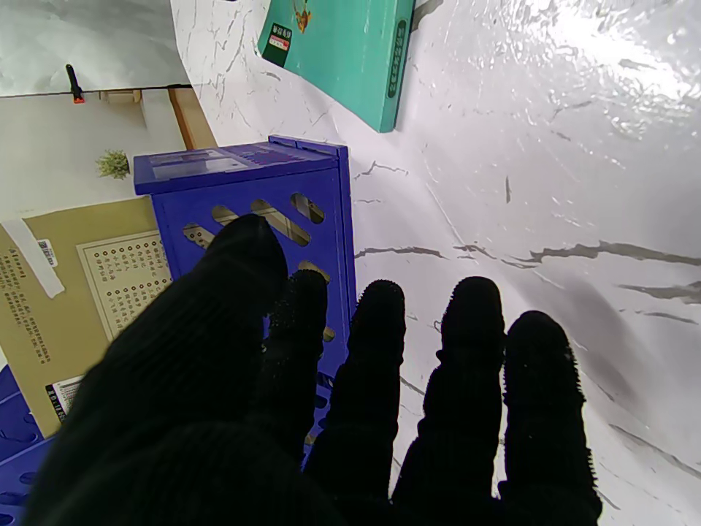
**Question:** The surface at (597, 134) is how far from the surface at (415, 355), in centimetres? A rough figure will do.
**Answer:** 16 centimetres

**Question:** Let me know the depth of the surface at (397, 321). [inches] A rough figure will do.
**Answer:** 5 inches

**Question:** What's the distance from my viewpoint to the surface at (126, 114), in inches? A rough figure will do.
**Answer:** 41 inches

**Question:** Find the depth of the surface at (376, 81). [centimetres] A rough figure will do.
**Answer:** 19 centimetres

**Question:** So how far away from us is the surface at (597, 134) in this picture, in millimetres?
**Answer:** 115 millimetres

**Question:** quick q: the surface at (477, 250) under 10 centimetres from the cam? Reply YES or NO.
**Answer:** NO

